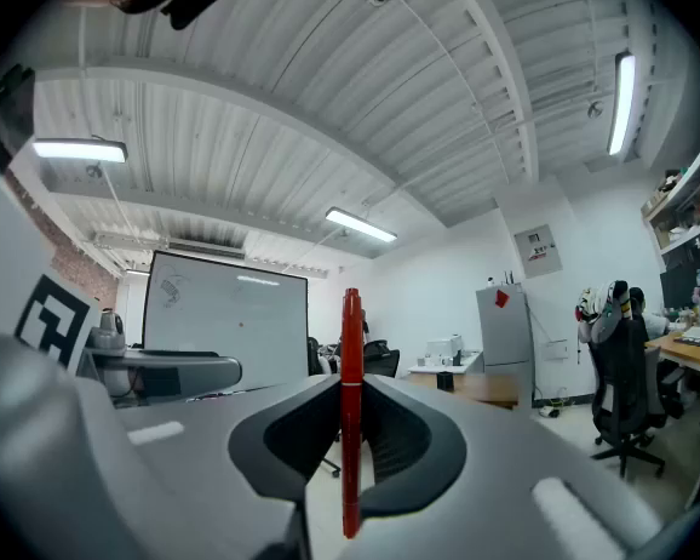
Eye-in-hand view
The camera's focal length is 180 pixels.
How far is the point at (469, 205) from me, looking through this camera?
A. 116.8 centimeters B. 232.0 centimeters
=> B.
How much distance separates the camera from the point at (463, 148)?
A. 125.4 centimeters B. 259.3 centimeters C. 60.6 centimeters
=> A.
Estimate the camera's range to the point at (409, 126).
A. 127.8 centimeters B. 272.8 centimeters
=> A.
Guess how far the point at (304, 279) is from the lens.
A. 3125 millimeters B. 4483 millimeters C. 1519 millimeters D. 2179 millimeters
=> C.
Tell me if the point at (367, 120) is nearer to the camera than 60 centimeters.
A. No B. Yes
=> A.
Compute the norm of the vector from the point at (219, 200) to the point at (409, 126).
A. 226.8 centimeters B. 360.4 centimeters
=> A.
